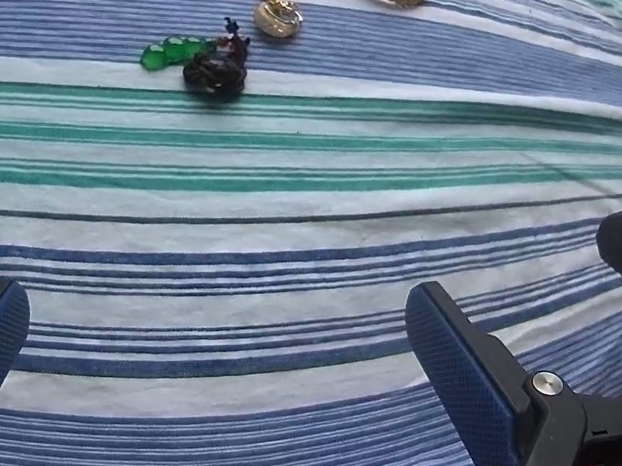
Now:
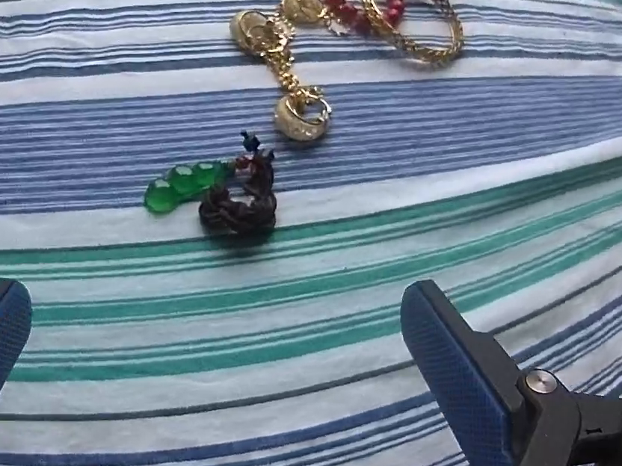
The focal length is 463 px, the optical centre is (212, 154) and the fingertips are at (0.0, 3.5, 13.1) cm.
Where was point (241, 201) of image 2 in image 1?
[218, 63]
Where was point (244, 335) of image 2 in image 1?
[207, 167]
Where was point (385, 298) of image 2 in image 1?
[329, 162]
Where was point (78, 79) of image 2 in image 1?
out of view
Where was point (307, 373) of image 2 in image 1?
[256, 206]
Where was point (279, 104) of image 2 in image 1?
[259, 7]
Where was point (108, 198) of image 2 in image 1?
[110, 54]
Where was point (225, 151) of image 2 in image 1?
[211, 35]
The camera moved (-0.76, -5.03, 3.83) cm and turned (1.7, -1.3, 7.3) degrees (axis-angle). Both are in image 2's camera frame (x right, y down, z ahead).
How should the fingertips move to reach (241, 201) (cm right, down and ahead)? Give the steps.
Same point in image 1: (218, 63)
Lens distortion: small
Without the rotation = (218, 63) rotated by (-1.7, 1.3, -7.3) degrees = (218, 76)
Parallax in y = 76 - 201 = -125 px
Pixels from centre = 76 - 154 = -78 px
Depth = (focal length · move down - pixels from centre · move ahead) / parallax = (463 · (-5.03) - (-78) · 3.83) / (-125) = (-2328.89 - (-298.74)) / (-125) = -2030.15 / (-125) = 16.2 cm
Right of the camera = (x - centre x) · depth / focal length = (241 - 212) · 16.2 / 463 = 1.0 cm
Down from the camera = (y - centre y) · depth / focal length = (201 - 154) · 16.2 / 463 = 1.6 cm
From the fingertips = (right, down, depth) - fingertips = (1.0, 1.6, 16.2) - (0.0, 3.5, 13.1) = (1.0, -1.9, 3.1) cm
Would closing now pinch that exact spot? no
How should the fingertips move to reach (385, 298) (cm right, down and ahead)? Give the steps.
Same point in image 1: (329, 162)
Lens distortion: too large to triangulate
Depth by eye ≈ 15.5 cm
Right of the camera ≈ 6.3 cm
Down from the camera ≈ 5.3 cm
From the fingertips = (right, down, depth) - fingertips = (6.3, 5.3, 15.5) - (0.0, 3.5, 13.1) = (6.3, 1.8, 2.4) cm
Would closing now pinch that exact spot? no
